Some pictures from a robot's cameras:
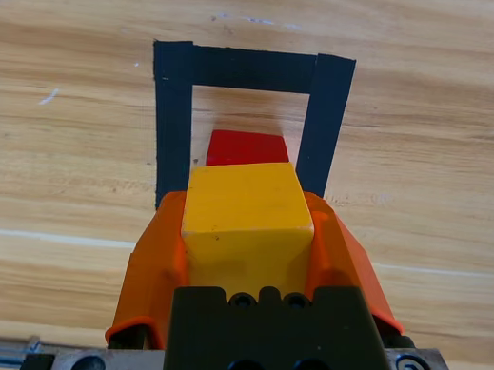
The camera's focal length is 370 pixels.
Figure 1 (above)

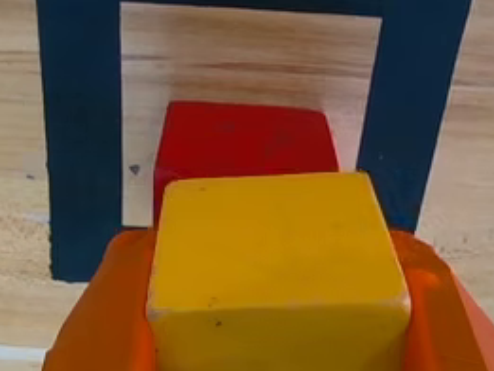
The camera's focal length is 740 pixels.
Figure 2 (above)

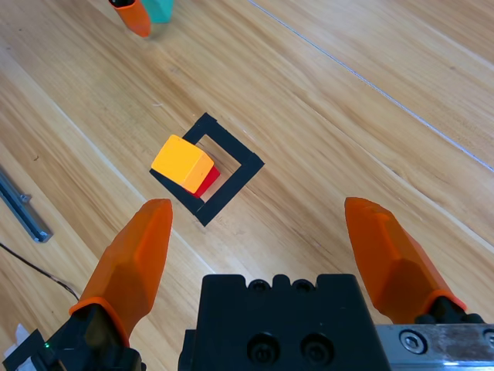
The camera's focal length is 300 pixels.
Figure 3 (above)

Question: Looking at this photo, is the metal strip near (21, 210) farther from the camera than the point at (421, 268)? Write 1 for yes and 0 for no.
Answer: 1

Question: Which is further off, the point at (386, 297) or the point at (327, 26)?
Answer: point at (327, 26)

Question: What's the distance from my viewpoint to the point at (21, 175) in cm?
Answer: 40.4

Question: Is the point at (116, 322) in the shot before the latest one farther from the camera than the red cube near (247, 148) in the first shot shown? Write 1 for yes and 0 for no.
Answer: 0

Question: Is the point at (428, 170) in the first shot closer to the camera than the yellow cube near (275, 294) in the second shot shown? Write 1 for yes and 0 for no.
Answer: 0

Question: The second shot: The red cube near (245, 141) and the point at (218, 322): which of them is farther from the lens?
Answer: red cube near (245, 141)

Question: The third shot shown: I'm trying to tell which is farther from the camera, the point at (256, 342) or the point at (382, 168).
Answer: point at (382, 168)

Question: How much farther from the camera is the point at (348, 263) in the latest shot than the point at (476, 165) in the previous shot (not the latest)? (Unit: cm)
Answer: 12.4

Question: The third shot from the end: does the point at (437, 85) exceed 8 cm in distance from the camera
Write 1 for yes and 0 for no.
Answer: 1

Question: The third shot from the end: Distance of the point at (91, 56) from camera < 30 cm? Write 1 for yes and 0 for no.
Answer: 1

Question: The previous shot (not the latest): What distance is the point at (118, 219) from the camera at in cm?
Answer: 20.5

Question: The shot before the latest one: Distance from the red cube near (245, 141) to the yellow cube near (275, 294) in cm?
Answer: 6.8

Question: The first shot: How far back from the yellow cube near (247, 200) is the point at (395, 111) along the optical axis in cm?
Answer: 8.0

